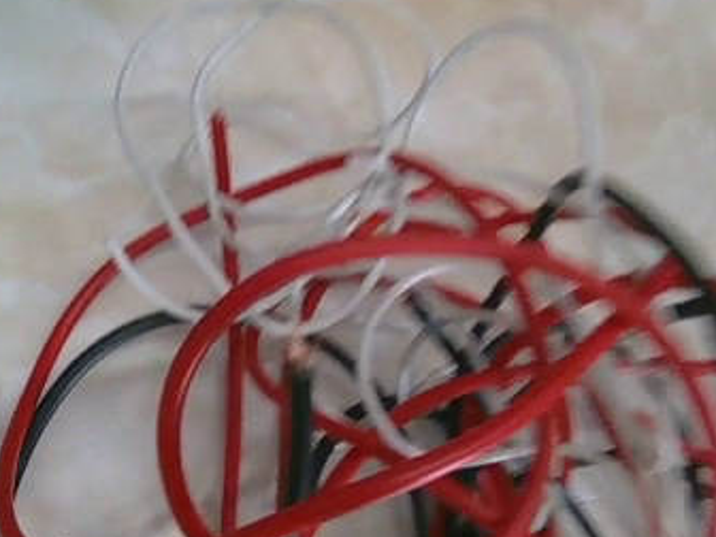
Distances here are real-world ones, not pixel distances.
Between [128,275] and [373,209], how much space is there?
0.061m

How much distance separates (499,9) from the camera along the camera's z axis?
252mm

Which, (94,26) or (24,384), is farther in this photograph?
(94,26)

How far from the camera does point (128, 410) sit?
156 mm

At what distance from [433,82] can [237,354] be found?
96mm

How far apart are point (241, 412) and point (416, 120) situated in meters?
0.093

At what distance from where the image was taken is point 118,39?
0.184 metres

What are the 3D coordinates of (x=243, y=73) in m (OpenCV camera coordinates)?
(-0.027, -0.045, 0.198)

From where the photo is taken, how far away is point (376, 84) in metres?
0.218

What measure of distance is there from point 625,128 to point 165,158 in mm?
148

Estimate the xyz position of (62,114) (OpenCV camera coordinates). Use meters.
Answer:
(-0.061, -0.032, 0.171)

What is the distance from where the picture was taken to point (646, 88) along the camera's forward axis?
0.901 ft

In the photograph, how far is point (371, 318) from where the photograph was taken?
0.179m

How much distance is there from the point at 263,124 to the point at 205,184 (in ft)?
0.076

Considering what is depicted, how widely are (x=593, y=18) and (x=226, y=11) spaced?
0.127 m

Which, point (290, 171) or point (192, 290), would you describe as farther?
point (290, 171)

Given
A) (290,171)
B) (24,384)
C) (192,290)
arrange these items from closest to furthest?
(24,384) < (192,290) < (290,171)

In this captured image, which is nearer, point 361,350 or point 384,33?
point 361,350

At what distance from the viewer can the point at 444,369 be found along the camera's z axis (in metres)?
0.191

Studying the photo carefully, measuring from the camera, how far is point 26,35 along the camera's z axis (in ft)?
0.568

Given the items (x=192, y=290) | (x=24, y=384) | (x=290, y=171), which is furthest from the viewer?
(x=290, y=171)

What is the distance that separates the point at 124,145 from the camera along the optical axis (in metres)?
0.174

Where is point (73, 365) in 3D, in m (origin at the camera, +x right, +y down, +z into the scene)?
(-0.053, 0.018, 0.152)
